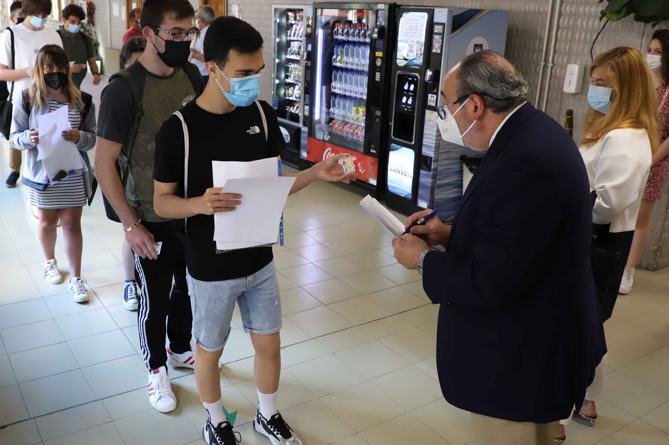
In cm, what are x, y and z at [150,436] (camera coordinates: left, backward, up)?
(82, -259, -95)

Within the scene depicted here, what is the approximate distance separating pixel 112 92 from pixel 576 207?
6.00ft

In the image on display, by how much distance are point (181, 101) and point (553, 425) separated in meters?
1.91

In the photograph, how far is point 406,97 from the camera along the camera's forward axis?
18.4 ft

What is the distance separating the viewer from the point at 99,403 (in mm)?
2786

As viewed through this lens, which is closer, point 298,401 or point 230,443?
point 230,443

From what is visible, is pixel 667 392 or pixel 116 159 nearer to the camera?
pixel 116 159

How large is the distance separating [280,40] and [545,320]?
6.59 m

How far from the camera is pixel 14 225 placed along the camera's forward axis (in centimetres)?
502

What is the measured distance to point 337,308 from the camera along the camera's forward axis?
12.9 feet

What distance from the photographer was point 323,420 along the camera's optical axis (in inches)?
110

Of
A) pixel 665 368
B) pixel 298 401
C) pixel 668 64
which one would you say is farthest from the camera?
pixel 668 64

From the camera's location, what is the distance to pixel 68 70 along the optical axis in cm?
354

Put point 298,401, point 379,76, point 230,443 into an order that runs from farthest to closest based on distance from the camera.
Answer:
point 379,76
point 298,401
point 230,443

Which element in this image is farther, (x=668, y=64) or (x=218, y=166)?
(x=668, y=64)

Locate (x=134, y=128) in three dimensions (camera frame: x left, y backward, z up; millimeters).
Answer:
(863, -2482, 408)

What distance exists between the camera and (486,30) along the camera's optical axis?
5.06 meters

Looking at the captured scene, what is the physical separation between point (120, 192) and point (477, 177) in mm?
1528

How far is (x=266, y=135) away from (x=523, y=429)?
1.32m

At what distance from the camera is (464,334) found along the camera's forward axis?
1688 mm

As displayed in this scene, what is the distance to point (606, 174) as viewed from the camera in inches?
98.2

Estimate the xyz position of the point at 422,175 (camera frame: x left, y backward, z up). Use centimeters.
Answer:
(-83, -565, 46)

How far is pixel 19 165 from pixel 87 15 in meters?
9.67
